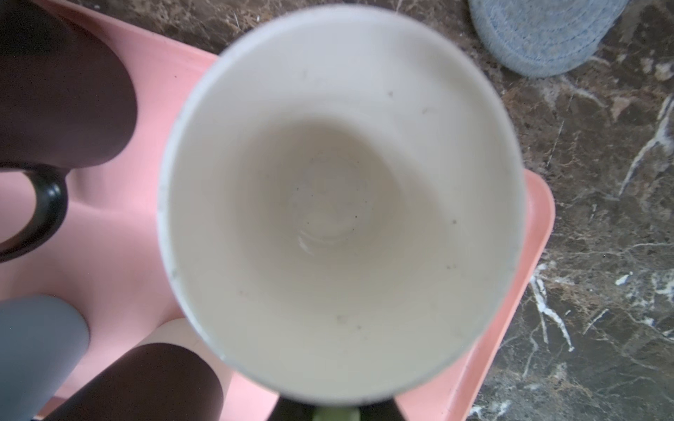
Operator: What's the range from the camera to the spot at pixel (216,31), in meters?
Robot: about 0.149 m
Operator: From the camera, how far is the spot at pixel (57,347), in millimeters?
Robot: about 156 mm
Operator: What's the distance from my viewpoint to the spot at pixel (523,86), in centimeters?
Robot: about 16.4 cm
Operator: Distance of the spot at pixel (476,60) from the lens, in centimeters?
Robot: about 15.9 cm
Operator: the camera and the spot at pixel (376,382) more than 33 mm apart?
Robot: yes
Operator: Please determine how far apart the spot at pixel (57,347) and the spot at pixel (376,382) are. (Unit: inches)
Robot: about 8.7 in
